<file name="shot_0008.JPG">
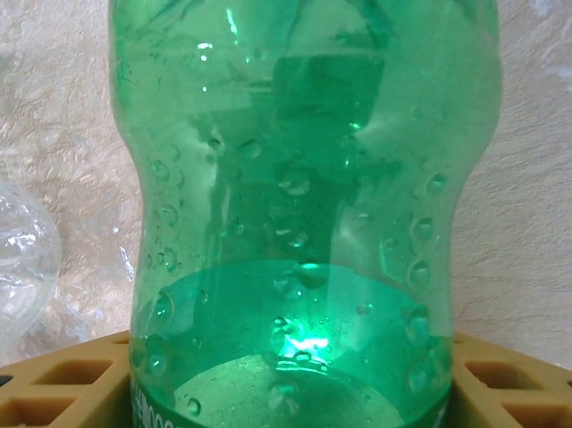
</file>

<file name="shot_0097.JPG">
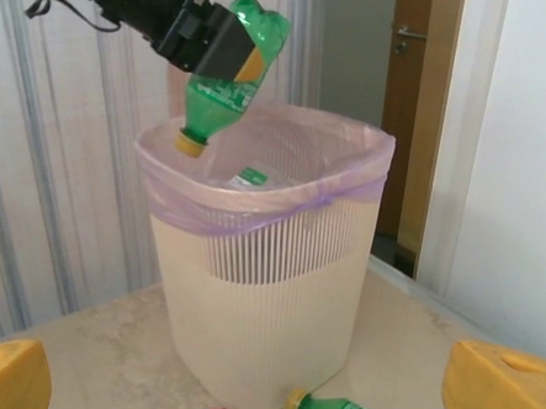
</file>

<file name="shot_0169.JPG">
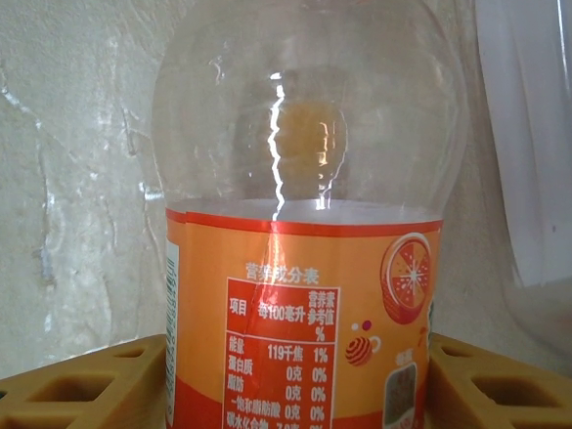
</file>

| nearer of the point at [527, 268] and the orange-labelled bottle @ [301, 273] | orange-labelled bottle @ [301, 273] |
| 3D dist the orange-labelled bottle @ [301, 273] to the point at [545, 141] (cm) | 10.3 |
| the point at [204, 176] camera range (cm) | 11.1 |
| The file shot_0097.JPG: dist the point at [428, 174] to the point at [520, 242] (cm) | 17.8 |
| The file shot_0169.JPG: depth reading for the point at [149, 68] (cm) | 11.0 |
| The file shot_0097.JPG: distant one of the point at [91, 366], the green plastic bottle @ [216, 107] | point at [91, 366] |
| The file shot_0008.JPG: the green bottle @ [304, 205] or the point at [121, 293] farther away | point at [121, 293] |
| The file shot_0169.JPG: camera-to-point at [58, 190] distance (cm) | 11.3 |
